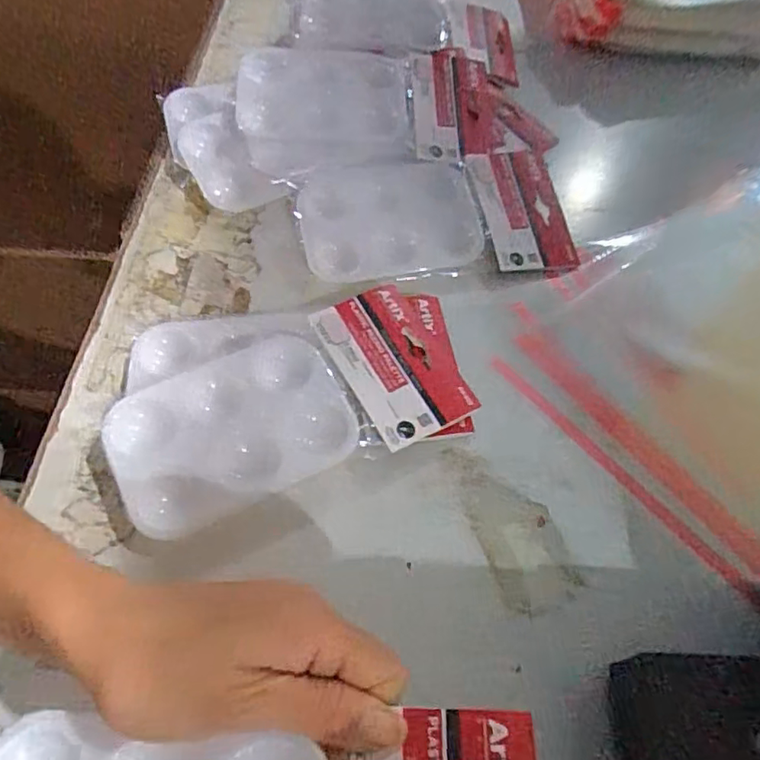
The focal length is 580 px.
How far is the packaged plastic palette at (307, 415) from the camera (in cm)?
32.9
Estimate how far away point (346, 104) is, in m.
0.423
